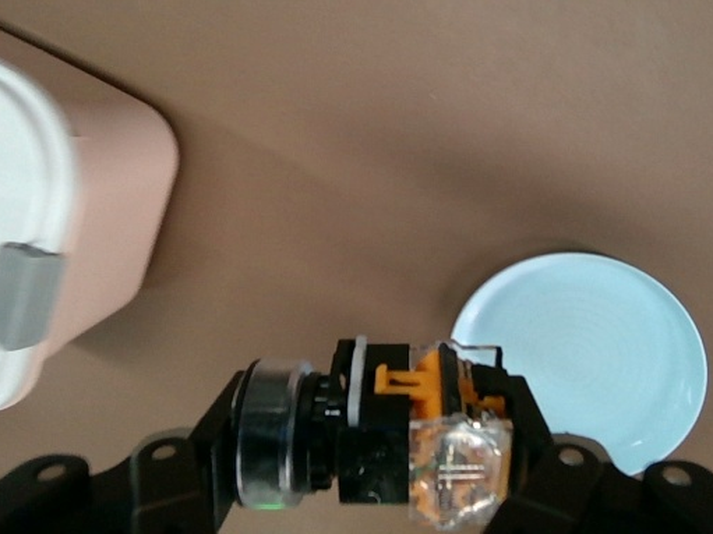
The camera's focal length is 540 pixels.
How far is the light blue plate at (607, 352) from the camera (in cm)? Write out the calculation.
Actual size ≈ 17.6 cm
Edge pixels: (510, 266), (687, 433)
Apparent size = √((687 - 510)² + (433 - 266)²) = 243 px
Depth = focal length × actual size / apparent size = 540 × 17.6 / 243 = 39.1 cm
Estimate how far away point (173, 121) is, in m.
0.447
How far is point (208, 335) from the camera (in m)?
0.480
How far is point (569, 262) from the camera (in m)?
0.395
